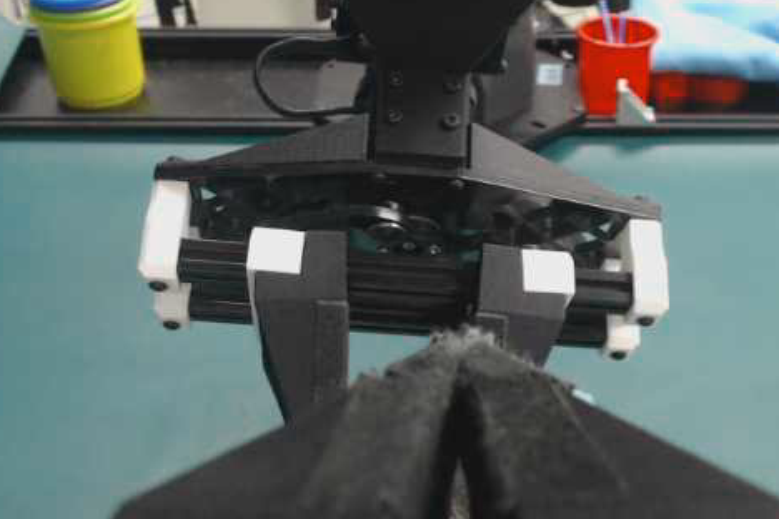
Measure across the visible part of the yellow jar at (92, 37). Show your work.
Physical size ≈ 6.8 cm
Opposite edges: (40, 44), (136, 32)
Apparent size = √((136 - 40)² + (44 - 32)²) = 97 px
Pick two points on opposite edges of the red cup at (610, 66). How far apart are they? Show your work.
Physical size ≈ 5.3 cm
Opposite edges: (578, 66), (649, 66)
Apparent size = 649 - 578 = 71 px
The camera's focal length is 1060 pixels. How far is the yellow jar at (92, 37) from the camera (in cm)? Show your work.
Distance = focal length × physical size / apparent size = 1060 × 6.8 / 97 = 74.3 cm
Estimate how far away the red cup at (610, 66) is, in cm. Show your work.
Distance = focal length × physical size / apparent size = 1060 × 5.3 / 71 = 79.1 cm
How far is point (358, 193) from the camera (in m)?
0.262
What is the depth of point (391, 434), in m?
0.082
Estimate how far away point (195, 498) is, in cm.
6.9
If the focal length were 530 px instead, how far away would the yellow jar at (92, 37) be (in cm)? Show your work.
Distance = focal length × physical size / apparent size = 530 × 6.8 / 97 = 37.2 cm
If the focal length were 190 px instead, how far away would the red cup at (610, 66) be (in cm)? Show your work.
Distance = focal length × physical size / apparent size = 190 × 5.3 / 71 = 14.2 cm
